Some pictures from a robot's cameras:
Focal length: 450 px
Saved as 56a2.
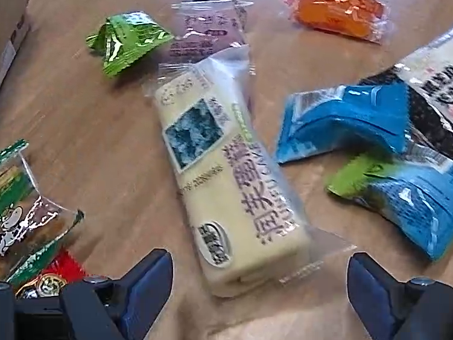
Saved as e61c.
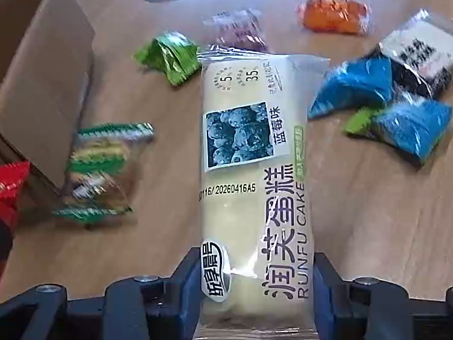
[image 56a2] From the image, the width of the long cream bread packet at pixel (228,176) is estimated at 4 cm.
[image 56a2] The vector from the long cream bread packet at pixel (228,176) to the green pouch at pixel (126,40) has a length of 13 cm.
